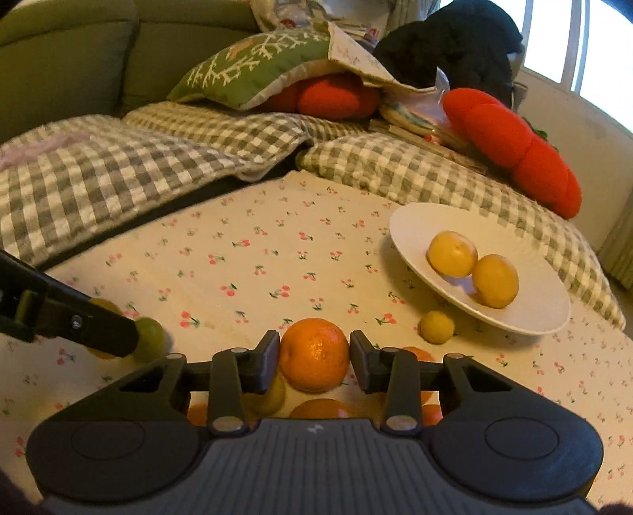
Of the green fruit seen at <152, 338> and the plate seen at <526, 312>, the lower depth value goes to the green fruit.
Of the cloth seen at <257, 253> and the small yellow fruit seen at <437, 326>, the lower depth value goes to the small yellow fruit.
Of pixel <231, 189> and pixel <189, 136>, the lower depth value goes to pixel <231, 189>.
